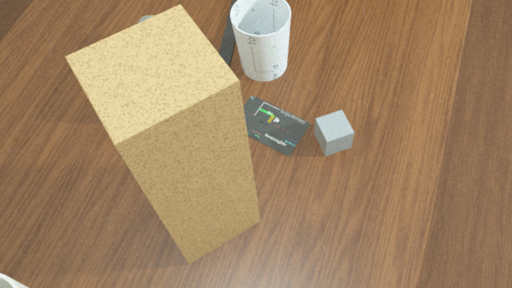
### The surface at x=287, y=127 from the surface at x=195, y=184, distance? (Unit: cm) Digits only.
22.2

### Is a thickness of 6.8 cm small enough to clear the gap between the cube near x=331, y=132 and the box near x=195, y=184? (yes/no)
yes

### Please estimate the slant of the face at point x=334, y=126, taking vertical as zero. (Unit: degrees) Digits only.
90

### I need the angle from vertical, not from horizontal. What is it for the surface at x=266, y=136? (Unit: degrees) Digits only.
90

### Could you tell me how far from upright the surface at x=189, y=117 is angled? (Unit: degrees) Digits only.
0

